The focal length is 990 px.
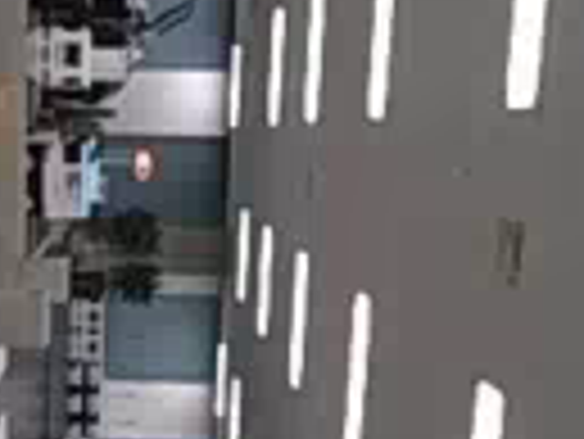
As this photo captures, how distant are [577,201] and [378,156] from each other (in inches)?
115.27

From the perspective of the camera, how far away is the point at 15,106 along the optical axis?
23.700 feet

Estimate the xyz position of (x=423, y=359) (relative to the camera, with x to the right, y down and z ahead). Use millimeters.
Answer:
(664, 754, 5465)

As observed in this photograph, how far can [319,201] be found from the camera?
8.454 meters

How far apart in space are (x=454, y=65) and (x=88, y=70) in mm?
4778

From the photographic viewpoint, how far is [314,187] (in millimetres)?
8615

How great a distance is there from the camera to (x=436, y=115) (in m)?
5.485

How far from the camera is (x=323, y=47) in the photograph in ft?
28.022

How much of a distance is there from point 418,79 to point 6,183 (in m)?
3.003

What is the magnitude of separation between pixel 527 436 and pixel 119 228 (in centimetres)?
1036.2

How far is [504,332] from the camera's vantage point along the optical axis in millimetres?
4396

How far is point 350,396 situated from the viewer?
6871mm

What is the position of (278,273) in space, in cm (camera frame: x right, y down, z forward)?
(-17.3, 55.7, 1018.9)

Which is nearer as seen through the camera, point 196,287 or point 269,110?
point 269,110

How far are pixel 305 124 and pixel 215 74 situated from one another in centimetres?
511.2

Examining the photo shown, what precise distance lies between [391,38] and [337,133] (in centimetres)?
153.1

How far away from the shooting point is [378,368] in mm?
6346

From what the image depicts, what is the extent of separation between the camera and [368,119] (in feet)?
22.722

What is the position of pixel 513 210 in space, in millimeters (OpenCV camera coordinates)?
(875, -24, 4398)
